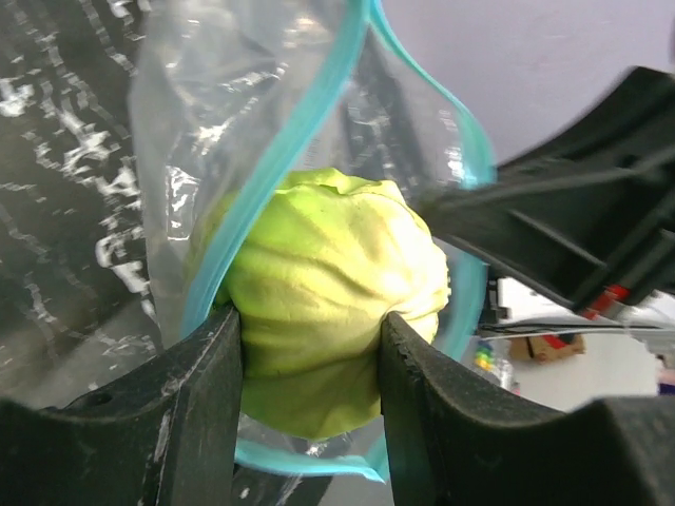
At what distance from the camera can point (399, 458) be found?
102mm

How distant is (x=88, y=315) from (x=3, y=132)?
0.414 feet

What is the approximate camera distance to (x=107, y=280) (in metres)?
0.314

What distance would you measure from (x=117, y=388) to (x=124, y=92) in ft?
1.050

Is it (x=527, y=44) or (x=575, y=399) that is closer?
(x=527, y=44)

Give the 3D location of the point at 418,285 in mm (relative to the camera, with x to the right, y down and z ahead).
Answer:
(24, 10, 137)

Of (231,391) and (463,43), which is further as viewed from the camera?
(463,43)

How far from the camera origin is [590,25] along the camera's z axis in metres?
0.590

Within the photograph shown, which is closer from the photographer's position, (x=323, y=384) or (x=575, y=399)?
(x=323, y=384)

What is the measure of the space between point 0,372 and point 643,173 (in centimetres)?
34.3

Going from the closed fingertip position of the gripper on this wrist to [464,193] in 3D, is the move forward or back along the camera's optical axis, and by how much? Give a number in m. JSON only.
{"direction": "forward", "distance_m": 0.038}

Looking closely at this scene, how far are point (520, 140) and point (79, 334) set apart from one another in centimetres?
65.0

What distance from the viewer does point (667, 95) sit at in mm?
192

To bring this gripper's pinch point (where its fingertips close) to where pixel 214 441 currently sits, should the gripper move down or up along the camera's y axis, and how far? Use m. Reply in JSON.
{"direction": "down", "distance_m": 0.022}

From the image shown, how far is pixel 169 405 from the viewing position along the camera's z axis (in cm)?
7.1

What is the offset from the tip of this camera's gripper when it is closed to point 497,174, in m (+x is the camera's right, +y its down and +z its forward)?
(0.075, -0.053, 0.045)

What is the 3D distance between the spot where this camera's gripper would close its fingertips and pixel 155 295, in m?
0.225

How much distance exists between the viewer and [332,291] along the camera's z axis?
0.126 m

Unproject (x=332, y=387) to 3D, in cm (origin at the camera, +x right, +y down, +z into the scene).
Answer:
(-0.1, 3.9, 13.2)

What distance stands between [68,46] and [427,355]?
334 millimetres

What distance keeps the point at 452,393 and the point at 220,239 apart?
0.075m

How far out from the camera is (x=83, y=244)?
303 mm

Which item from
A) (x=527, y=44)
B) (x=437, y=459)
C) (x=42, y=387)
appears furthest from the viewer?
(x=527, y=44)

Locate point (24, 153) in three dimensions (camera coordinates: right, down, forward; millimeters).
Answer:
(-197, -63, 277)

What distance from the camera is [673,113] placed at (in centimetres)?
18.3

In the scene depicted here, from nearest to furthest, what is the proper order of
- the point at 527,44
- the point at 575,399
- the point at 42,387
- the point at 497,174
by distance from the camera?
the point at 497,174 < the point at 42,387 < the point at 527,44 < the point at 575,399

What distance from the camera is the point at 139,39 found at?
0.350 metres
